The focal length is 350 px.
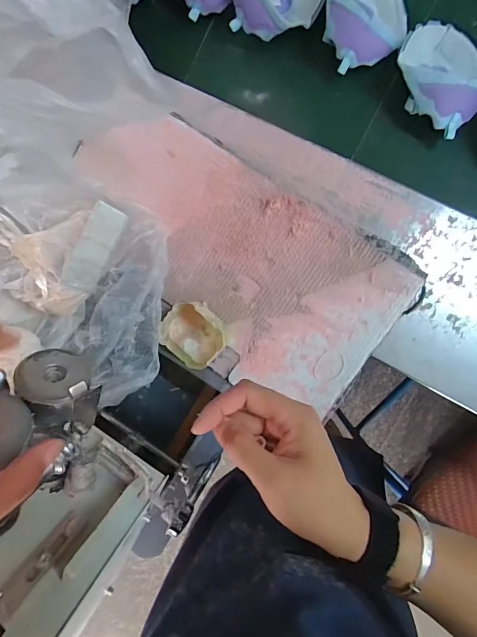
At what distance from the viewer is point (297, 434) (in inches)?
9.05

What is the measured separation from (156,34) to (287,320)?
1.826ft

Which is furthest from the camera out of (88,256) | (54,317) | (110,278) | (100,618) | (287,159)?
(100,618)

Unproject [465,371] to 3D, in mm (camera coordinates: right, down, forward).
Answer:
(343, 79, 530)

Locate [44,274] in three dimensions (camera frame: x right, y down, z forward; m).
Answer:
(-0.176, -0.040, 0.319)

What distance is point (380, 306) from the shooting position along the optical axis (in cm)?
51.6

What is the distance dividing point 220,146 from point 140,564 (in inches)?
66.97

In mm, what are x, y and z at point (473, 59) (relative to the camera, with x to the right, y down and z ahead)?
(329, -361, 490)

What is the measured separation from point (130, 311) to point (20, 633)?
1.058 feet

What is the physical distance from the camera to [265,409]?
0.785ft

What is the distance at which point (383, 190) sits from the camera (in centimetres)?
51.4

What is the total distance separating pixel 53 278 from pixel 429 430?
1352 mm

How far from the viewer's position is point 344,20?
1.581 feet

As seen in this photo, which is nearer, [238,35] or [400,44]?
[400,44]

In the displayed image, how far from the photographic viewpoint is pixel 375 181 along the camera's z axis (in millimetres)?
516

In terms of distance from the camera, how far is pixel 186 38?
1.943 feet

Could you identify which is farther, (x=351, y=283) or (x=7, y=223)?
(x=351, y=283)

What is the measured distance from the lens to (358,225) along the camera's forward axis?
52.6 centimetres

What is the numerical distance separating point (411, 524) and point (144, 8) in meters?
0.821

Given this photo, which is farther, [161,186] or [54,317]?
[161,186]

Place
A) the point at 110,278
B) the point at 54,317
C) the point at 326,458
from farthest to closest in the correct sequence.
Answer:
the point at 110,278 > the point at 54,317 > the point at 326,458

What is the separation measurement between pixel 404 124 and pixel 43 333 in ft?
1.936

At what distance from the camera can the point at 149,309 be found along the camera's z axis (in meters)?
0.503
